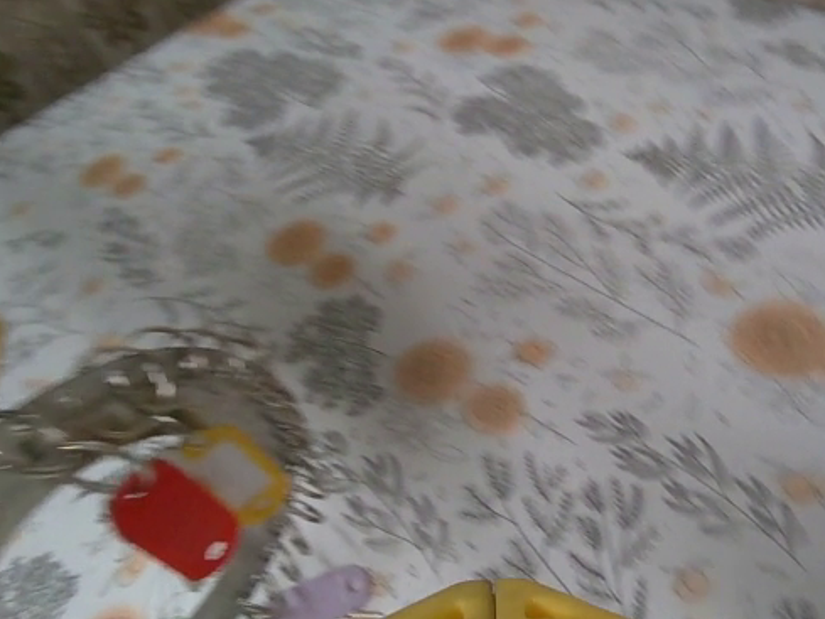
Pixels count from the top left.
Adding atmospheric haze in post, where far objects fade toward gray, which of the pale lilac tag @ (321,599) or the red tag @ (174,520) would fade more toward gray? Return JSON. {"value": "the pale lilac tag"}
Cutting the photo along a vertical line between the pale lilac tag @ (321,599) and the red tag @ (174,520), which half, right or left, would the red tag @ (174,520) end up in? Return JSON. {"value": "left"}
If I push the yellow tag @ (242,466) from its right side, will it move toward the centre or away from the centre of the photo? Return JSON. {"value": "away from the centre"}
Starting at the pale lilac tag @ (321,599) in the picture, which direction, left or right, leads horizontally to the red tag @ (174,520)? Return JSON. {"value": "left"}
